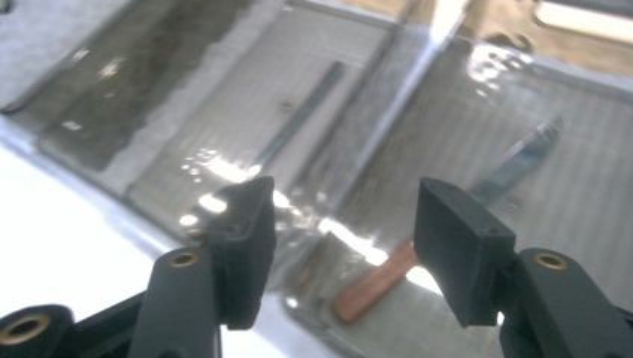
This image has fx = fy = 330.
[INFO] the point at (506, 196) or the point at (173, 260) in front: point at (173, 260)
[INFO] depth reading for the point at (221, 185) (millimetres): 243
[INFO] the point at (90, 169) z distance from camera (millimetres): 268
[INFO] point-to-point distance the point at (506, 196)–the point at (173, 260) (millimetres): 211
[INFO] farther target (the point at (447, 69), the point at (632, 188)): point at (447, 69)
